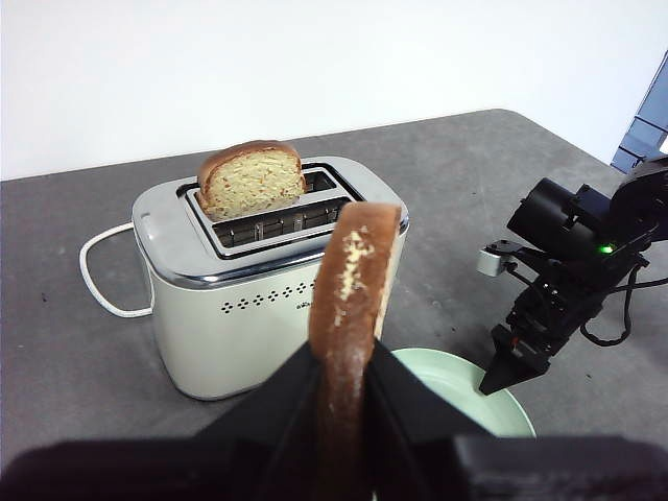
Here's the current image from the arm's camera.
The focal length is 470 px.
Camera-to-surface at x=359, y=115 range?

100.9 centimeters

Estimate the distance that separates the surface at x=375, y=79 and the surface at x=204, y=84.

35.3 centimeters

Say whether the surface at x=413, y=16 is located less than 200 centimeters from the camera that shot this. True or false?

True

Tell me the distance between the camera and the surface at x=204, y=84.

79.9 centimeters

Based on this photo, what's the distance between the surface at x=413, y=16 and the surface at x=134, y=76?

52.8 centimeters

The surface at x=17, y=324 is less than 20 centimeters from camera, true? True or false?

False

